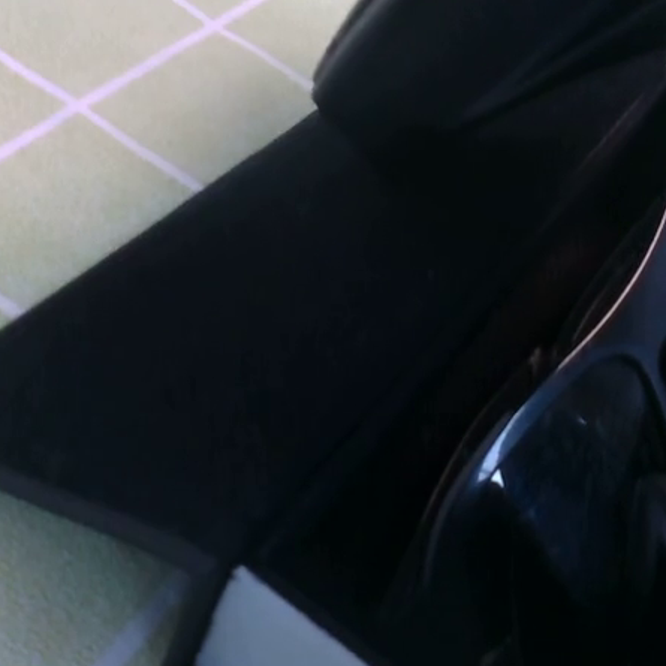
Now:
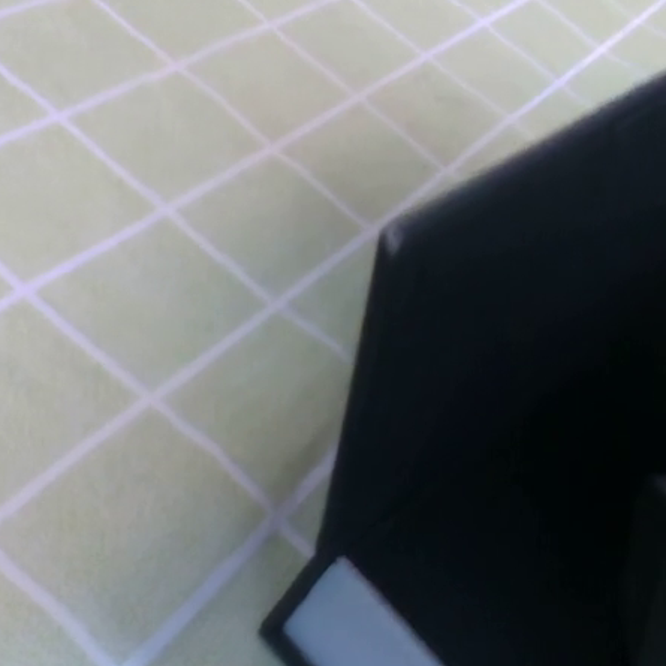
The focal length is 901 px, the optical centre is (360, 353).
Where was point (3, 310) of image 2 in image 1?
out of view
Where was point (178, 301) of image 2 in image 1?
[101, 217]
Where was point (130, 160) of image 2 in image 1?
[28, 51]
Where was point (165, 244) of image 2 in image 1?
[79, 148]
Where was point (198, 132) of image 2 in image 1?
[114, 12]
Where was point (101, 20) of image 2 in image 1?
out of view
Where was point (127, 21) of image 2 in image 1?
out of view
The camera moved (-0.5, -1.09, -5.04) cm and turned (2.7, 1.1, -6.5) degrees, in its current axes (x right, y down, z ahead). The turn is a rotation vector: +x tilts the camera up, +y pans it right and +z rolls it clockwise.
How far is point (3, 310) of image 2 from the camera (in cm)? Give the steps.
Same point in image 1: out of view, so can't triangulate
Depth by eye ≈ 20.6 cm
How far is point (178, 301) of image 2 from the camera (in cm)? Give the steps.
Same point in image 1: (101, 217)
Lens distortion: small
Corrected for the turn = (101, 217) rotated by (-2.7, -1.1, 6.5) degrees = (99, 230)
Shift in x = 99 − 178 = -79 px
Pixels from centre = 99 − 360 = -261 px
Depth = (focal length × move right − pixels from centre × move ahead) / shift = (901 × (-0.5) − (-261) × (-5.04)) / (-79) = (-450.5 − 1315.44) / (-79) = -1765.94 / (-79) = 22.4 cm
